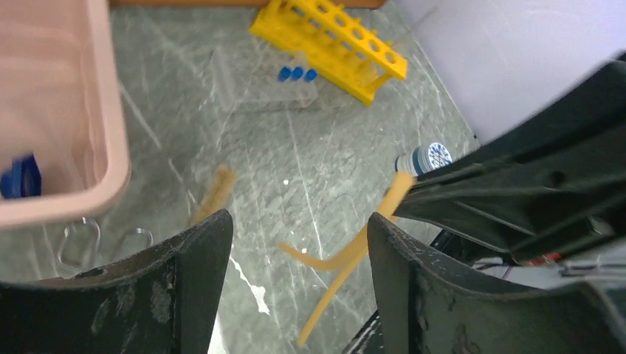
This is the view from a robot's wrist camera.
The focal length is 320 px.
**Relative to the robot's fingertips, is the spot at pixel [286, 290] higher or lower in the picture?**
lower

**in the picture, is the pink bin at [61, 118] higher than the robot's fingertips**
yes

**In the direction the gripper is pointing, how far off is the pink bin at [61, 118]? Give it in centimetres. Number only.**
16.4

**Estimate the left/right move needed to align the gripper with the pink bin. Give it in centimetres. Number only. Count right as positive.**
-24.7

